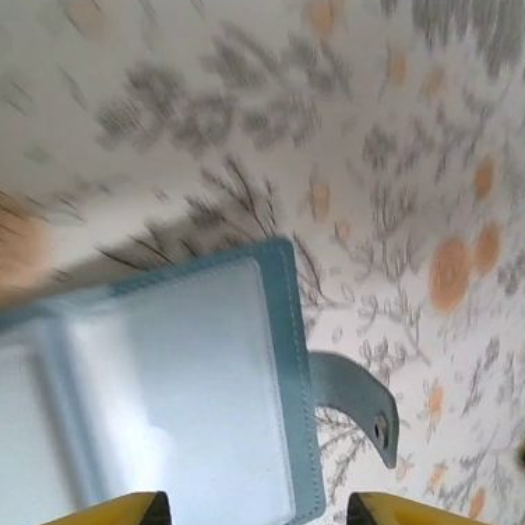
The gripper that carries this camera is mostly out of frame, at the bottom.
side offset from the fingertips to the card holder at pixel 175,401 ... 2.5 centimeters left
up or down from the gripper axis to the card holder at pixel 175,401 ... down
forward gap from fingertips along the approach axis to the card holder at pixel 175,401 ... 7.2 centimeters
